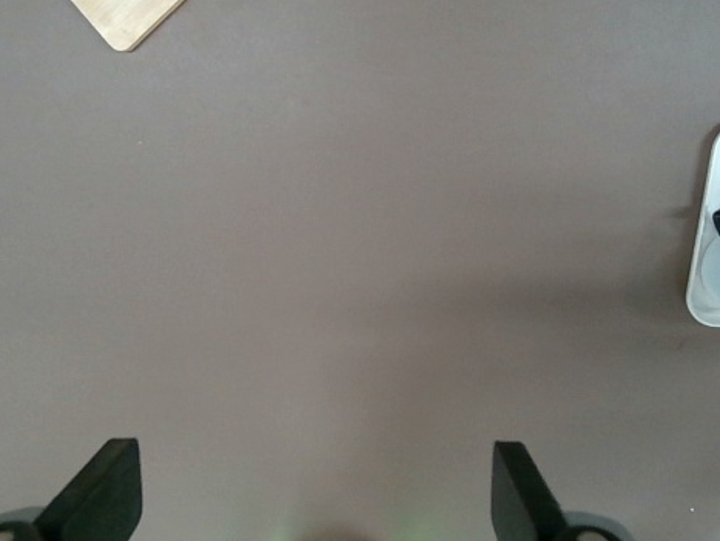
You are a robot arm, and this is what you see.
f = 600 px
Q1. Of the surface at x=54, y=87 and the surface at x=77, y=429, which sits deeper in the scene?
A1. surface at x=77, y=429

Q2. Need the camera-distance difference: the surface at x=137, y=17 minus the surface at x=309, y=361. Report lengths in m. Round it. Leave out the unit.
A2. -0.10

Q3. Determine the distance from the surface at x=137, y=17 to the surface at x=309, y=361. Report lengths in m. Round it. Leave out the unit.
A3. 0.40

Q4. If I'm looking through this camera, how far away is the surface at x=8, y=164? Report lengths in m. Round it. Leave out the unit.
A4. 0.63

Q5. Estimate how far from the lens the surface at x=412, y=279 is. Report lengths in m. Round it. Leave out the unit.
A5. 0.65

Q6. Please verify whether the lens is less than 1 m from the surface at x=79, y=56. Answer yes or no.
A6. yes

